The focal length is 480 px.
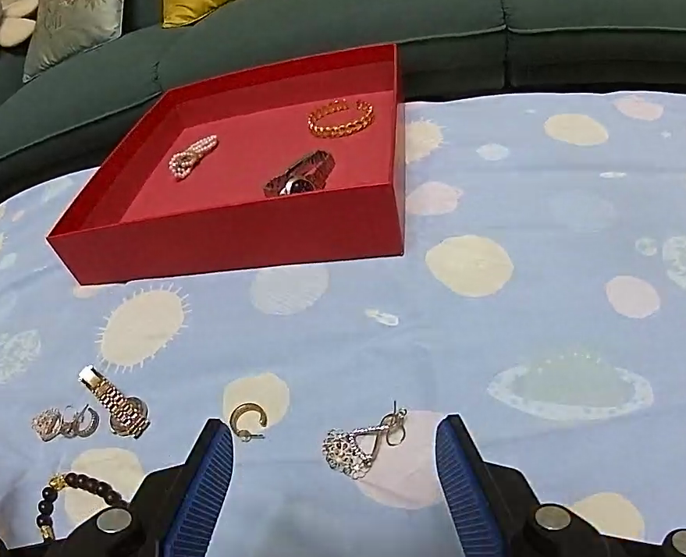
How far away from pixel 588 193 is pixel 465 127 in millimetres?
118

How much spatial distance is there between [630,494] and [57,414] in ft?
0.970

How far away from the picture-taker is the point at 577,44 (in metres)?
0.750

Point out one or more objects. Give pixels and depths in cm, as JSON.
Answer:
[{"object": "silver rhinestone earring", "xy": [360, 445], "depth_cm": 19.4}, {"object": "planet-print cloth", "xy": [605, 277], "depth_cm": 22.6}]

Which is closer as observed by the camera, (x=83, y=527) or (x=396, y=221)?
(x=83, y=527)

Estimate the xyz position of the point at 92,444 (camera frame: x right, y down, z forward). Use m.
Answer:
(-0.133, 0.087, 0.220)

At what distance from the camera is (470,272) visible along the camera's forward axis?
0.818ft

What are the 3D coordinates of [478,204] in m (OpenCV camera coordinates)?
(0.083, -0.046, 0.287)

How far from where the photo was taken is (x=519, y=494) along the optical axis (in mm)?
83

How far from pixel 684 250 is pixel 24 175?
1.359 m

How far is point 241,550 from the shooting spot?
0.168 m

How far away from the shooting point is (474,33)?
2.571 feet

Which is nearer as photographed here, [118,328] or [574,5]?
[118,328]

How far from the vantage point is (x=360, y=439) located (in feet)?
0.641

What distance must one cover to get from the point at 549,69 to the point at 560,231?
745 mm

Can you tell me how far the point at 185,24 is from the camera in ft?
3.505

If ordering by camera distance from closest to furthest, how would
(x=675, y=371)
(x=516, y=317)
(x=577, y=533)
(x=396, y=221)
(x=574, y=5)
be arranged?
(x=577, y=533), (x=675, y=371), (x=516, y=317), (x=396, y=221), (x=574, y=5)

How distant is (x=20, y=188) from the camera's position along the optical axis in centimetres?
112.3
